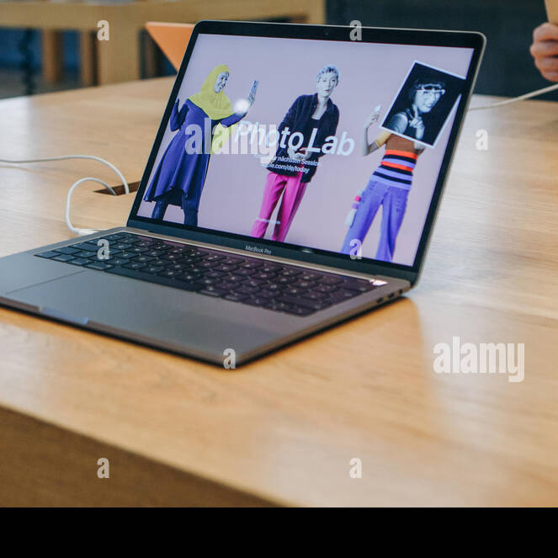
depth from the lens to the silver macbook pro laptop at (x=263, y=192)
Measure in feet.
~4.1ft.
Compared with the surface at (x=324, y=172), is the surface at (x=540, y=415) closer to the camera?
Yes.
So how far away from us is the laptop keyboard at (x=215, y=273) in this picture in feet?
~3.9ft.
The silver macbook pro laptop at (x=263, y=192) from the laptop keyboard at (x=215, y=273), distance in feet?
~0.3ft.
